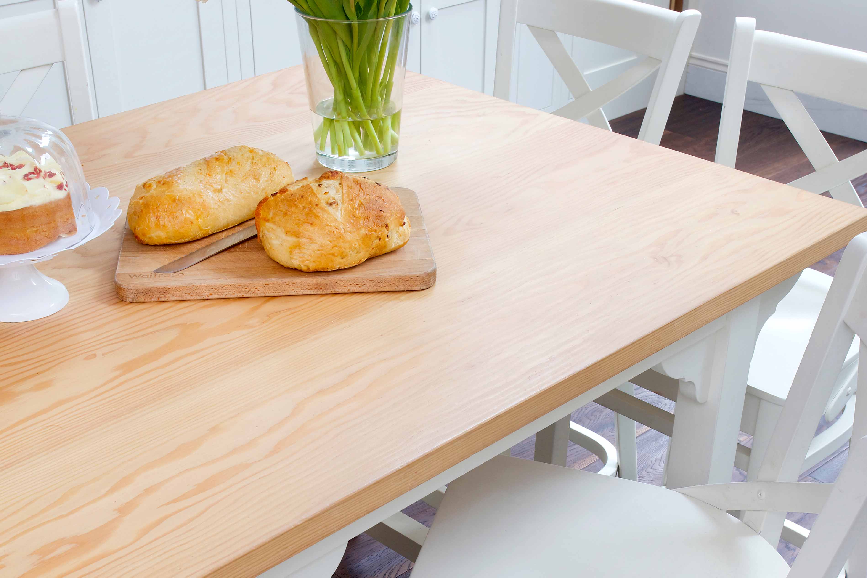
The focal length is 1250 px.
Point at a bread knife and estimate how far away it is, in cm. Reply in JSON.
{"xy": [208, 250], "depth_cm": 141.5}
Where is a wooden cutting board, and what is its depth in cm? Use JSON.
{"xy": [265, 271], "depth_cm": 139.9}
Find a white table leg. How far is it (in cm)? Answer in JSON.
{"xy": [714, 405], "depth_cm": 152.5}
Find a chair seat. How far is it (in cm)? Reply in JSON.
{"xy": [790, 338], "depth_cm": 183.3}
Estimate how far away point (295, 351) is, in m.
1.297
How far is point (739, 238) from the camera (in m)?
1.509
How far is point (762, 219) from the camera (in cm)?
155.7
